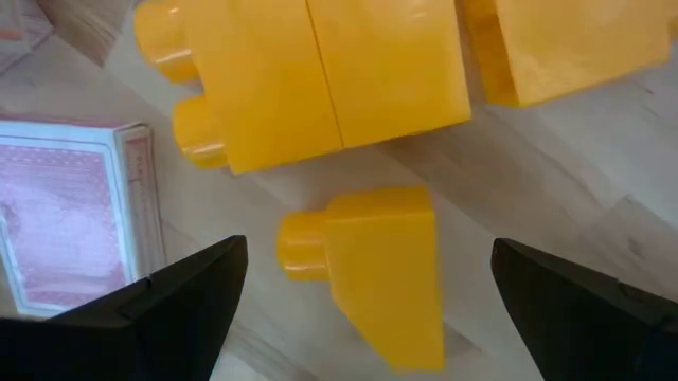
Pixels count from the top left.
Q: Moving your eyes downward from the top of the picture, which do you hit first: the pink-white card at 64,229 or the larger yellow block at 307,78?
A: the larger yellow block
Q: To make the larger yellow block at 307,78 bump the pink-white card at 64,229 by a sideways shove, should the shove go rightward or leftward, as the camera sees it?
A: leftward
Q: Measuring horizontal pixel position from the image's left edge, is the pink-white card at 64,229 nearer to that edge than the larger yellow block at 307,78?
A: yes
Q: If the photo is trimmed a little at a time from the bottom, which of the larger yellow block at 307,78 or the pink-white card at 64,229 gets cut off first?
A: the pink-white card
